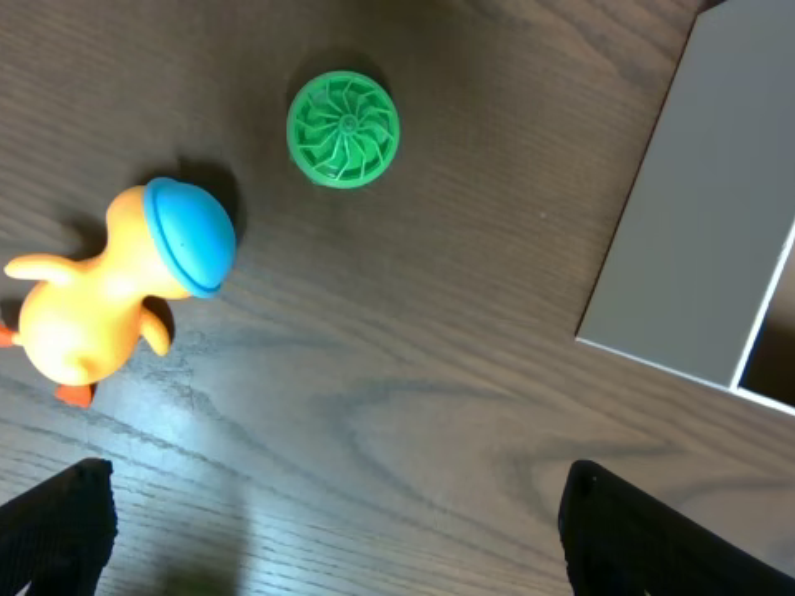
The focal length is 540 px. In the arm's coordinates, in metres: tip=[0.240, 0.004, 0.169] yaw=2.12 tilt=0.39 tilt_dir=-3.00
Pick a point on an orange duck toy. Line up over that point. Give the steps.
Orange duck toy: pixel (166, 259)
Spot straight below the gripper: (269, 330)
Gap right in the image ≈ -0.044 m
Gap up in the image ≈ 0.037 m
Image right, in the arm's axes = (cos(yaw), sin(yaw)) = (cos(2.12), sin(2.12)) = (-0.522, 0.853)
Image up, in the arm's axes = (-sin(yaw), cos(yaw)) = (-0.853, -0.522)
Move = gap right × image right + gap up × image up = -0.044 × (-0.522, 0.853) + 0.037 × (-0.853, -0.522) = (-0.009, -0.057) m
Target = tip + move = (0.240, 0.004) + (-0.009, -0.057) = (0.231, -0.053) m
Distance to move = √((-0.009)² + (-0.057)²) = 0.058 m
Already lined up (within 0.02 m)? 0.058 ≥ 0.02, so no
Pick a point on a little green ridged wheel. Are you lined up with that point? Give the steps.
Little green ridged wheel: pixel (343, 126)
Spot straight below the gripper: (269, 330)
Gap right in the image ≈ 0.030 m
Gap up in the image ≈ 0.095 m
Image right, in the arm's axes = (cos(yaw), sin(yaw)) = (cos(2.12), sin(2.12)) = (-0.522, 0.853)
Image up, in the arm's axes = (-sin(yaw), cos(yaw)) = (-0.853, -0.522)
Move = gap right × image right + gap up × image up = 0.030 × (-0.522, 0.853) + 0.095 × (-0.853, -0.522) = (-0.097, -0.024) m
Target = tip + move = (0.240, 0.004) + (-0.097, -0.024) = (0.143, -0.020) m
Distance to move = √((-0.097)² + (-0.024)²) = 0.100 m
Lined up (within 0.02 m)? 0.100 ≥ 0.02, so no
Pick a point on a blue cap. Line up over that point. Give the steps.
Blue cap: pixel (187, 221)
Spot straight below the gripper: (269, 330)
Gap right in the image ≈ -0.036 m
Gap up in the image ≈ 0.052 m
Image right, in the arm's axes = (cos(yaw), sin(yaw)) = (cos(2.12), sin(2.12)) = (-0.522, 0.853)
Image up, in the arm's axes = (-sin(yaw), cos(yaw)) = (-0.853, -0.522)
Move = gap right × image right + gap up × image up = -0.036 × (-0.522, 0.853) + 0.052 × (-0.853, -0.522) = (-0.026, -0.058) m
Target = tip + move = (0.240, 0.004) + (-0.026, -0.058) = (0.214, -0.054) m
Distance to move = √((-0.026)² + (-0.058)²) = 0.064 m
Already lined up (within 0.02 m)? 0.064 ≥ 0.02, so no
